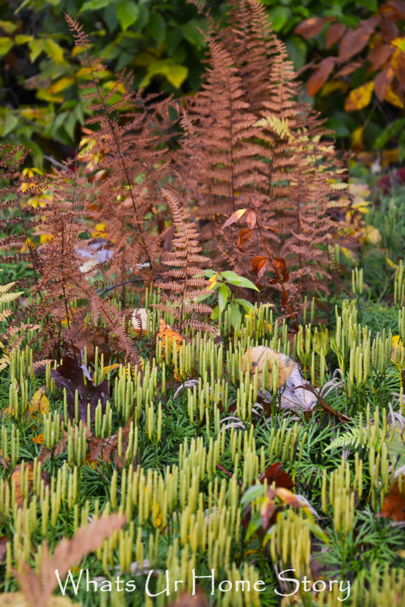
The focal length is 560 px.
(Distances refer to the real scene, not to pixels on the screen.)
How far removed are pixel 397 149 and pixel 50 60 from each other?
3733 mm

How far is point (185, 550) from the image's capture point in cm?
121

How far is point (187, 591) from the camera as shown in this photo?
121 cm

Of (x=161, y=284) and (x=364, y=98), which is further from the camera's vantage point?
(x=364, y=98)

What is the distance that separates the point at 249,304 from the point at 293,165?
119cm

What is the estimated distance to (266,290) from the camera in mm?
3076

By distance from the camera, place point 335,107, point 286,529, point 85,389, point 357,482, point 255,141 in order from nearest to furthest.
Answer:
point 286,529 < point 357,482 < point 85,389 < point 255,141 < point 335,107

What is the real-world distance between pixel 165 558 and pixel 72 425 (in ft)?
2.04

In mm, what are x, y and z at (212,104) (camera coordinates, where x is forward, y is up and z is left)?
(3246, 1163, -59)

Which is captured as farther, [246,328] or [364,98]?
[364,98]

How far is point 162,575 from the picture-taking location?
4.09 feet

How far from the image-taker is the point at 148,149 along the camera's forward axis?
3.82 m

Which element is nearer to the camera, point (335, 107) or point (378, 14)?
point (378, 14)

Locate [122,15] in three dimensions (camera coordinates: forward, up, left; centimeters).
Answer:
(432, 224, 62)

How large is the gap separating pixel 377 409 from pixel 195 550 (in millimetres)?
679

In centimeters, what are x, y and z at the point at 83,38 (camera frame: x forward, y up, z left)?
(258, 123, 55)

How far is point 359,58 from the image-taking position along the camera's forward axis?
5188 millimetres

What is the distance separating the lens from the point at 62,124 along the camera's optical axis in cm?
539

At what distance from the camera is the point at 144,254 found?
9.42 ft

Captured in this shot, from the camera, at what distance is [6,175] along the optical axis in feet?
7.86

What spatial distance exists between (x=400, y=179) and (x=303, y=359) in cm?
352

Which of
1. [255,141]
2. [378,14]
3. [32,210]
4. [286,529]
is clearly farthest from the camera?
[378,14]

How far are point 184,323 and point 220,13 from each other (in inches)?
139
